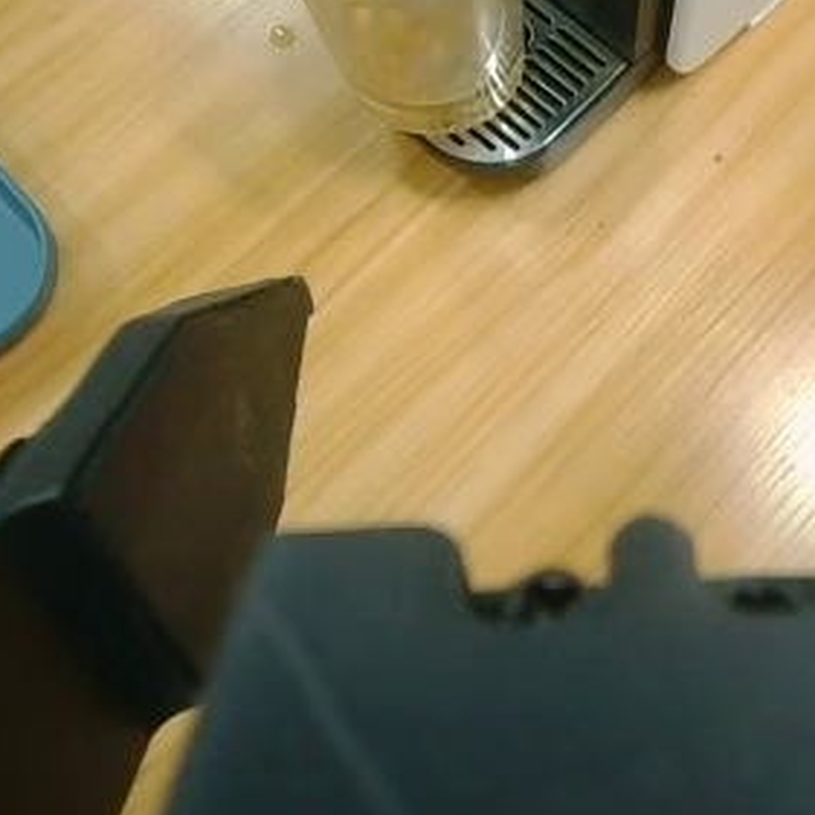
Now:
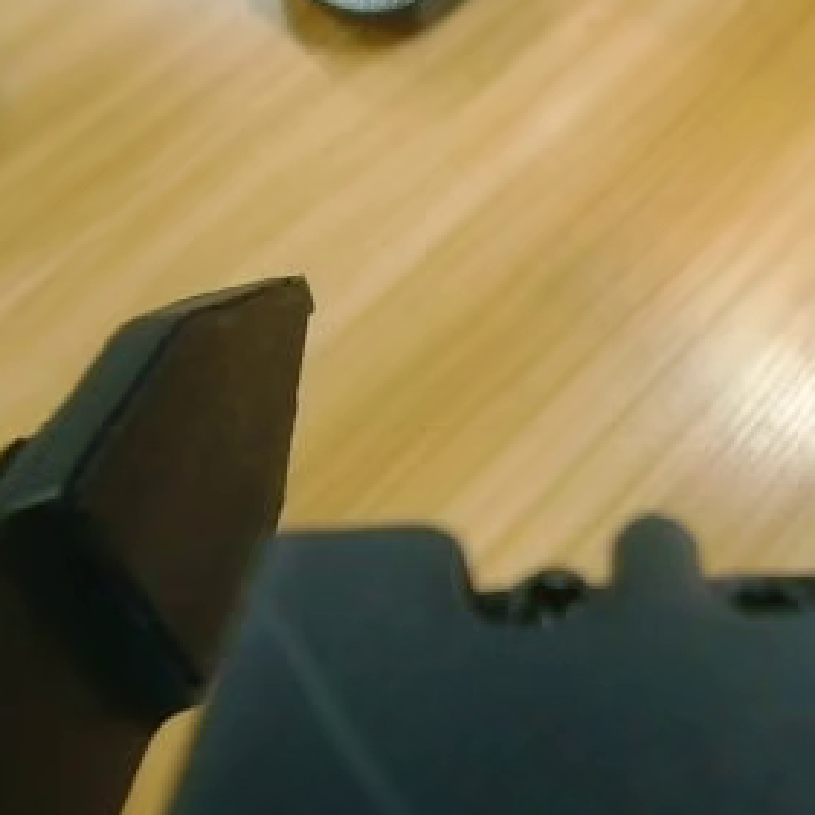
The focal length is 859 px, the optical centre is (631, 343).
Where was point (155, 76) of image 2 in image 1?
[264, 234]
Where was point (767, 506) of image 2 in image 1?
out of view
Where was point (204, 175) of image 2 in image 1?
[321, 346]
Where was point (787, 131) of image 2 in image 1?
out of view
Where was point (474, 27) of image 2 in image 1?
[597, 165]
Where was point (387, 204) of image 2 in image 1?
[515, 373]
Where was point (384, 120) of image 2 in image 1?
[507, 276]
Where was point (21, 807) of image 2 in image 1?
on the gripper
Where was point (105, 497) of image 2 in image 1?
on the gripper
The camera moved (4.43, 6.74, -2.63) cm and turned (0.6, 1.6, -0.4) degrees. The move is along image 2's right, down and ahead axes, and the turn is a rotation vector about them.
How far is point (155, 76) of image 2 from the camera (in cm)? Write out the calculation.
Same point in image 1: (264, 234)
Lens distortion: small
With the camera's turn undone = (264, 234) rotated by (-0.6, -1.6, 0.4) degrees = (237, 239)
Disparity in y = 239 − 76 = 163 px
Pixels from centre = 239 − 343 = -104 px
Depth = (focal length × move down − pixels from centre × move ahead) / disparity = (859 × 6.74 − (-104) × (-2.63)) / 163 = (5789.66 − 273.52) / 163 = 5516.14 / 163 = 33.8 cm
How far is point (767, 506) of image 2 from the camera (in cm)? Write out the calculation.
Same point in image 1: out of view, so can't triangulate
Estimated depth ≈ 31.4 cm
